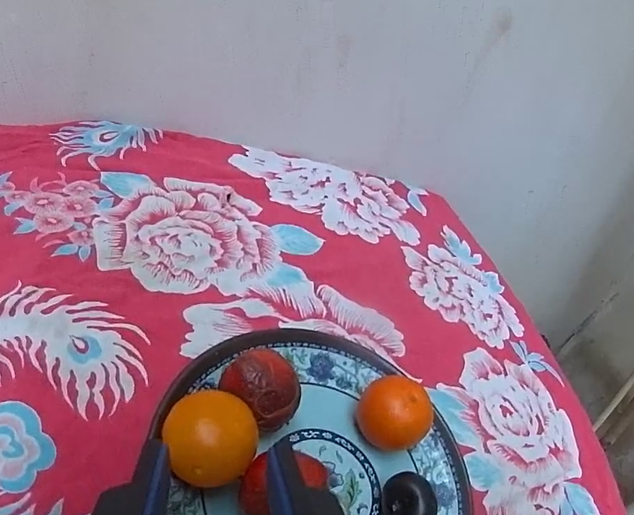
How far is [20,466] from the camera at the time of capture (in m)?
0.110

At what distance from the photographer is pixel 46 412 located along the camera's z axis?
0.131 metres

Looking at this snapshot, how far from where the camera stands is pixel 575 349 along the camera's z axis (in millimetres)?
995

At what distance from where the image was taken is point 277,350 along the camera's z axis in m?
0.193

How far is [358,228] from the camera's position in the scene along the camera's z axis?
34.1 cm

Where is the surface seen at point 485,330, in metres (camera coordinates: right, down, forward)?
(0.135, 0.050, 0.317)

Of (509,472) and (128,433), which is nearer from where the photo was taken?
(128,433)

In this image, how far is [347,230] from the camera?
0.330m

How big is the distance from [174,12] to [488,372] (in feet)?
1.102

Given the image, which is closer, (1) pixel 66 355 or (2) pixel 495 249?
(1) pixel 66 355

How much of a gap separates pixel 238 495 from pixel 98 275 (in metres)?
0.127

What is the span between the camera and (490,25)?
358 mm

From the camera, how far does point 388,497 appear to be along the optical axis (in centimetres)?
15.4

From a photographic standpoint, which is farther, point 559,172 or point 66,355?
point 559,172

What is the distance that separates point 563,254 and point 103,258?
0.750 metres

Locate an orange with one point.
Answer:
[210, 438]

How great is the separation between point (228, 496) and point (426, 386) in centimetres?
13.9

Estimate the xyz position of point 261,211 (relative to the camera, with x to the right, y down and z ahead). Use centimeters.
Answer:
(-3.8, -3.3, 30.1)
